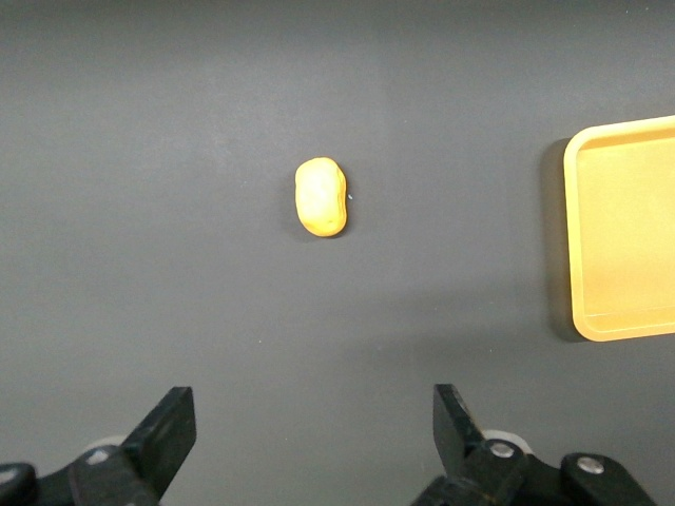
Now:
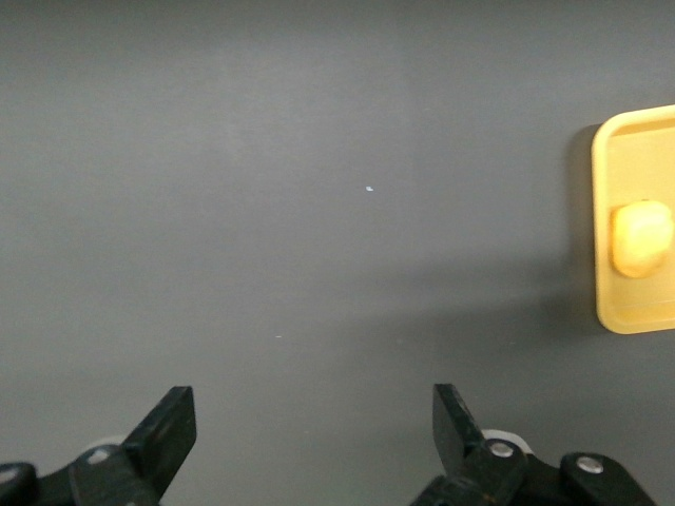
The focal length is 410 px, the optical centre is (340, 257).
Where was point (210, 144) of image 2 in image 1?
[196, 152]
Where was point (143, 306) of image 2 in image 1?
[126, 310]
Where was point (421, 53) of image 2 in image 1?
[400, 69]
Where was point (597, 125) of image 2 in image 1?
[568, 139]
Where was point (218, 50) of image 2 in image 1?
[207, 62]
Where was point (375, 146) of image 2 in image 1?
[356, 156]
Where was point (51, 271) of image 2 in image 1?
[35, 274]
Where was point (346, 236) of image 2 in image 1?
[327, 243]
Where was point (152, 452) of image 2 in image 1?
on the gripper
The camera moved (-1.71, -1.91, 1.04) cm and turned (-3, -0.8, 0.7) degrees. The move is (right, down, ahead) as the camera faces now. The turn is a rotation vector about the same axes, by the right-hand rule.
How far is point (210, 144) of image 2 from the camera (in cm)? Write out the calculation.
Same point in image 1: (196, 152)
Lens distortion: small
With the camera's turn undone = (196, 152) rotated by (3, 0.8, -0.7) degrees = (199, 131)
Parallax in y = 131 - 144 = -13 px
Pixels from centre = 131 - 257 = -126 px
Depth = (focal length * move down - pixels from centre * move ahead) / parallax = (410 * (-1.91) - (-126) * 1.04) / (-13) = (-783.1 - (-131.04)) / (-13) = -652.06 / (-13) = 50.2 cm
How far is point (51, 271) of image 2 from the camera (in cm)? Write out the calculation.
Same point in image 1: (35, 274)
Lens distortion: small
With the camera's turn undone = (35, 274) rotated by (3, 0.8, -0.7) degrees = (44, 256)
Parallax in y = 256 - 271 = -15 px
Pixels from centre = 256 - 257 = -1 px
Depth = (focal length * move down - pixels from centre * move ahead) / parallax = (410 * (-1.91) - (-1) * 1.04) / (-15) = (-783.1 - (-1.04)) / (-15) = -782.06 / (-15) = 52.1 cm
